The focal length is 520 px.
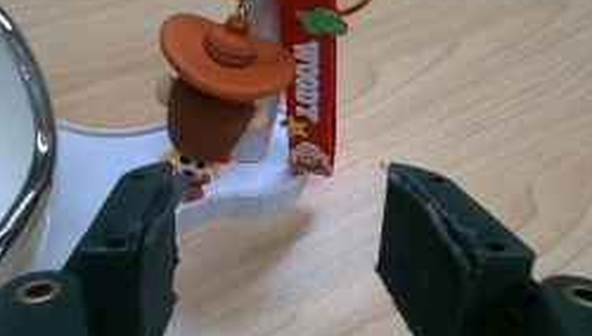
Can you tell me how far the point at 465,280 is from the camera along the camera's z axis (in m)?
0.077

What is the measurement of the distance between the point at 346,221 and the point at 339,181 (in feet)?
0.071

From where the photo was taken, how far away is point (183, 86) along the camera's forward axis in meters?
0.151

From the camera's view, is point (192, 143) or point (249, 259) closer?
point (192, 143)

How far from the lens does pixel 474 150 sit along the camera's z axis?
0.266 m

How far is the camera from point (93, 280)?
70 millimetres

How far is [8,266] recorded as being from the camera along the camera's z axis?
113mm

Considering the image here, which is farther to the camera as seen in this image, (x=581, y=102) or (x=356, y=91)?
(x=581, y=102)

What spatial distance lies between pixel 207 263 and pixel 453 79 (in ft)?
0.592

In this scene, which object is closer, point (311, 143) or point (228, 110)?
point (228, 110)

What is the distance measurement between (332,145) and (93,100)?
0.386ft

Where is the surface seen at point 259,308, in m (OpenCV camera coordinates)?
(-0.014, 0.052, 0.188)

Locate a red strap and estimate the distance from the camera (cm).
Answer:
(311, 69), 16.9 cm

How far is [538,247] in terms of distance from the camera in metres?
0.234

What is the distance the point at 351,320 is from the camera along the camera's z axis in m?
0.193

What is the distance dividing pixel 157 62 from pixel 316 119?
0.115 m

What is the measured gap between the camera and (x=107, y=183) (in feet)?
0.631

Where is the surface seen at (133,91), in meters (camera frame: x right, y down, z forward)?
(-0.079, -0.038, 0.243)
